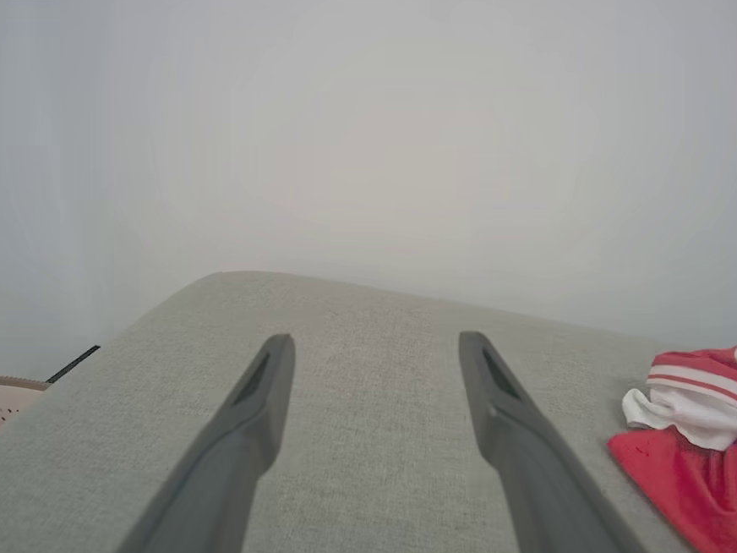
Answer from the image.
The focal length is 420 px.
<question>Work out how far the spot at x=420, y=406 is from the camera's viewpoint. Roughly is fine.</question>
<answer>30 cm</answer>
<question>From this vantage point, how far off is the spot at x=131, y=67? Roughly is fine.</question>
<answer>56 cm</answer>
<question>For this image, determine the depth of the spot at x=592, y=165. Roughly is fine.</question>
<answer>54 cm</answer>
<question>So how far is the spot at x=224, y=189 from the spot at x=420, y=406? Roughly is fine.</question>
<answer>47 cm</answer>
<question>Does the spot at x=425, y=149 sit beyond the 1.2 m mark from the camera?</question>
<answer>nope</answer>
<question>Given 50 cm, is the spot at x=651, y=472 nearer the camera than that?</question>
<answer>yep</answer>
